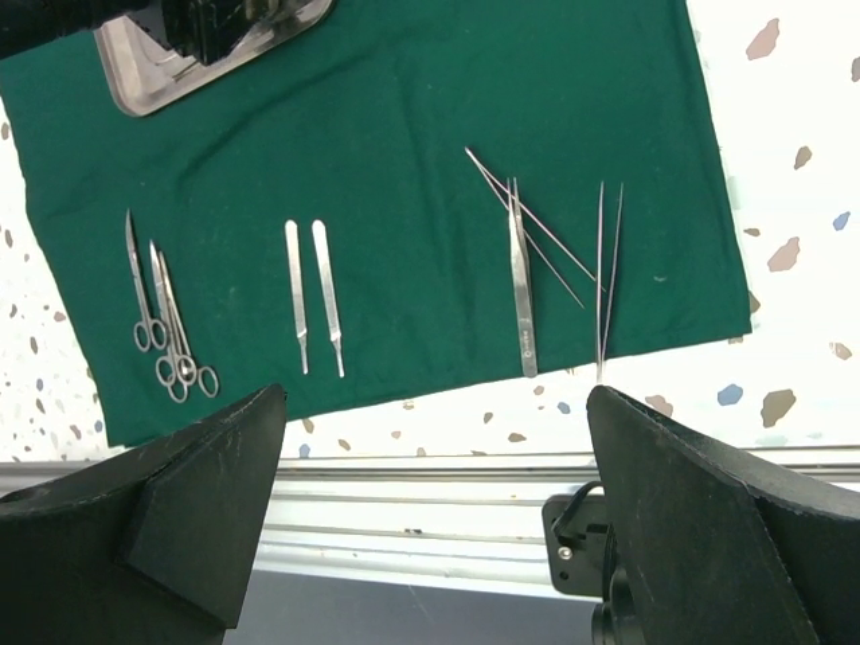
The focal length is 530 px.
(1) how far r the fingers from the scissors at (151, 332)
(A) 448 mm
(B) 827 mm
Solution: A
